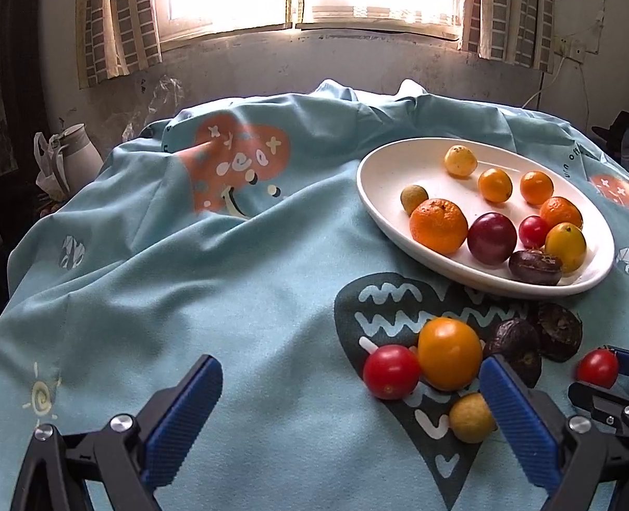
How much distance separates the camera from the spot at pixel [463, 220] in centimetres? Leave out the unit. 21.6
farther from camera: the orange tomato at [450, 353] or the white plate at [381, 185]? white plate
How far does the camera sit from the yellow-brown fruit at [471, 416] in centimetres? Leave out the unit. 12.6
From where the camera sits, does the small red tomato at [392, 371] lie nearer than the spot at pixel [348, 178]? True or false? True.
Compare the spot at pixel [594, 347] with the spot at pixel [372, 477]: which one is closer to the camera? spot at pixel [372, 477]
What's the range from the camera to the spot at pixel [449, 250] in centimetres? Leave out the unit. 21.9
Could you estimate how far the spot at pixel [543, 181] is from the camera in centimetres? Leave out the unit. 26.4
distance the spot at pixel [221, 237] and the white plate at [381, 185]
[centimetres] Leave out the unit. 15.5
